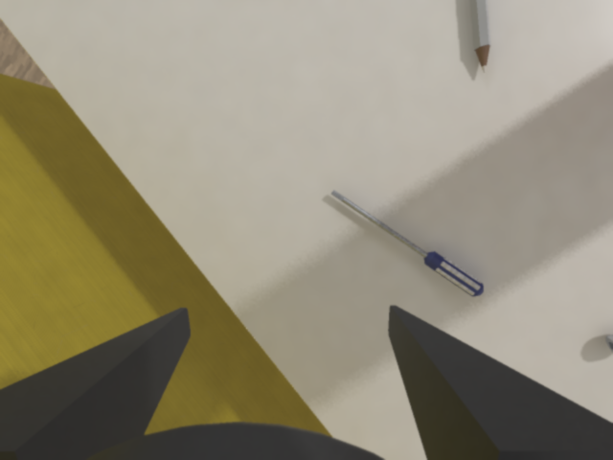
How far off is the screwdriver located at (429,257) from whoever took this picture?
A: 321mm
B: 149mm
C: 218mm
C
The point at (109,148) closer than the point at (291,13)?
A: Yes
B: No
B
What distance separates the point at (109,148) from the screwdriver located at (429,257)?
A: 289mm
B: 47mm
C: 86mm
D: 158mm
A
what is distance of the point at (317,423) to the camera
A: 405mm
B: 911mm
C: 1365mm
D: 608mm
D
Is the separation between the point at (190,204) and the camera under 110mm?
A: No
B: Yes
A
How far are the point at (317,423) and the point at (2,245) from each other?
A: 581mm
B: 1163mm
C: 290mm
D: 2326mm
A
